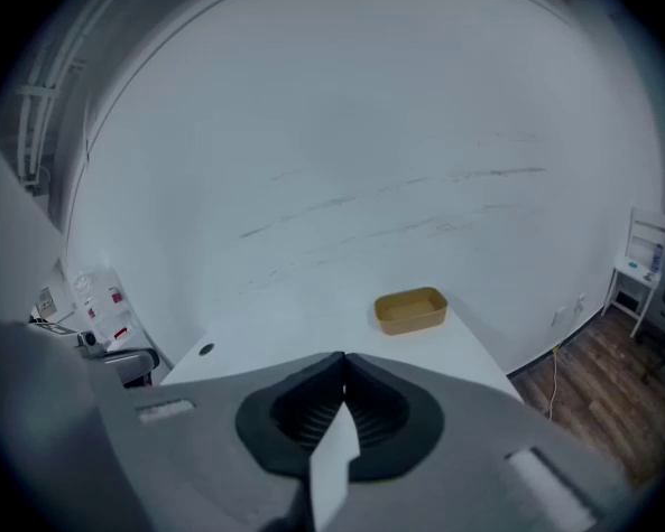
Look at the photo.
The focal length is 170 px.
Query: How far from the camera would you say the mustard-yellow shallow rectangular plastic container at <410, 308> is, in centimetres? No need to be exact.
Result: around 43cm
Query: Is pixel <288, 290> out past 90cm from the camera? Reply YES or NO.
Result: NO
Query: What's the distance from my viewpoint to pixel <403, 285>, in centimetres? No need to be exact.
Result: around 47cm
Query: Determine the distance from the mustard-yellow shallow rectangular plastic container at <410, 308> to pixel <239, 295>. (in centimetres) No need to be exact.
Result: around 55cm
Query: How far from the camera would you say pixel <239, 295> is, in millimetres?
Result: around 545mm
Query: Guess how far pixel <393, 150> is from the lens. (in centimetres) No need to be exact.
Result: around 37cm
